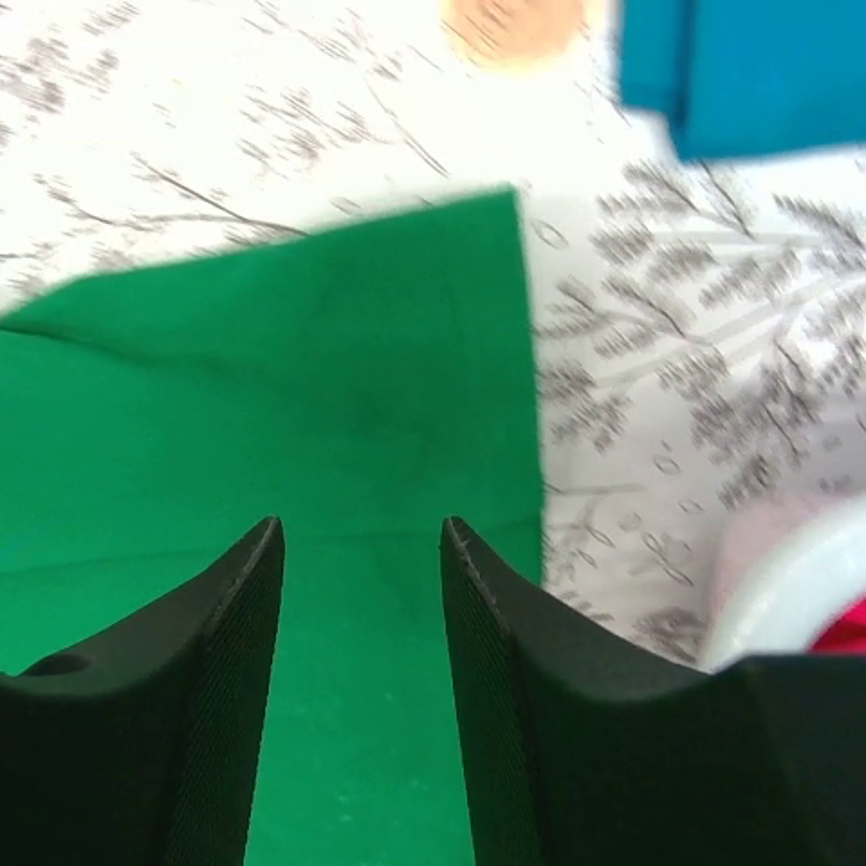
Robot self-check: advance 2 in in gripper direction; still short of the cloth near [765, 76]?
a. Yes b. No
a.
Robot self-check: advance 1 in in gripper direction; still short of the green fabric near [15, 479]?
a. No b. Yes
b.
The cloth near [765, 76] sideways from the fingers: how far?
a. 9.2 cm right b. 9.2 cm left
a.
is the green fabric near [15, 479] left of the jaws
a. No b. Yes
b.
